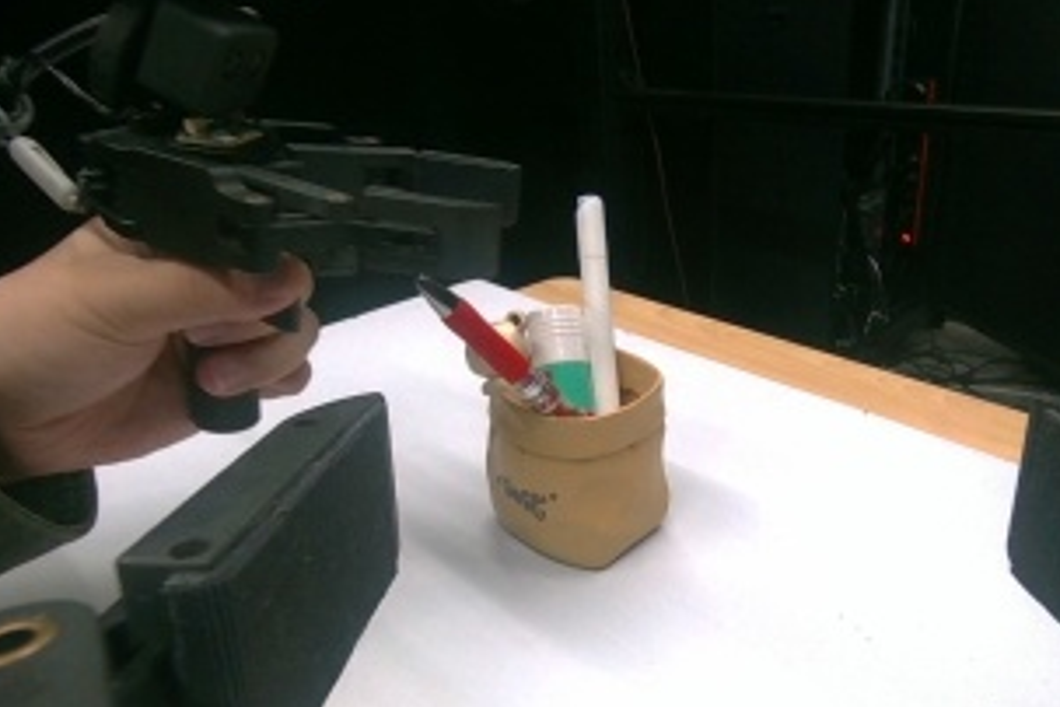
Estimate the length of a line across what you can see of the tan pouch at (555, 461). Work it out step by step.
True size ≈ 7.8 cm
Edges: (487, 464), (662, 458)
Apparent size = √((662 − 487)² + (464 − 458)²) = 175 px
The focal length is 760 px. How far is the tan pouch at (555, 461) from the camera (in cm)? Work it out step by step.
Distance = focal length × true size ÷ apparent size = 760 × 7.8 ÷ 175 = 33.9 cm
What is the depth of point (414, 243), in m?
0.229
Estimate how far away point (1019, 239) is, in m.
1.800
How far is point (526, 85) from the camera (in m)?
1.449
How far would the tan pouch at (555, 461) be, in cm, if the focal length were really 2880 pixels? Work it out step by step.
Distance = focal length × true size ÷ apparent size = 2880 × 7.8 ÷ 175 = 128.4 cm
